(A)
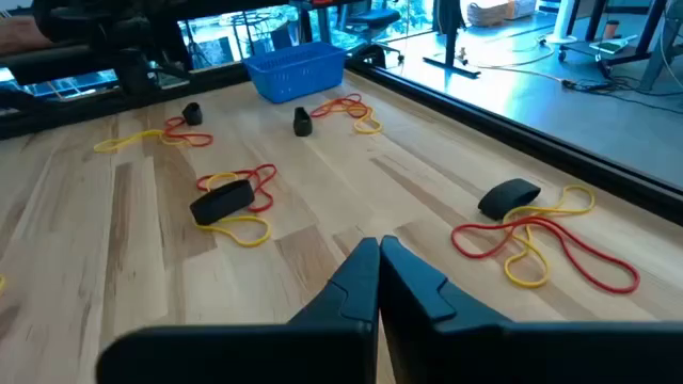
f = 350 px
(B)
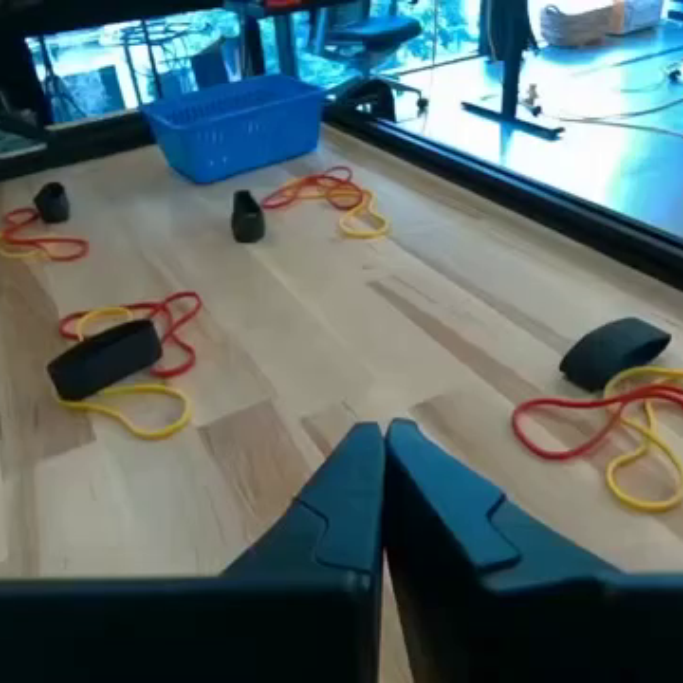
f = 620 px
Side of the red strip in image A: right.
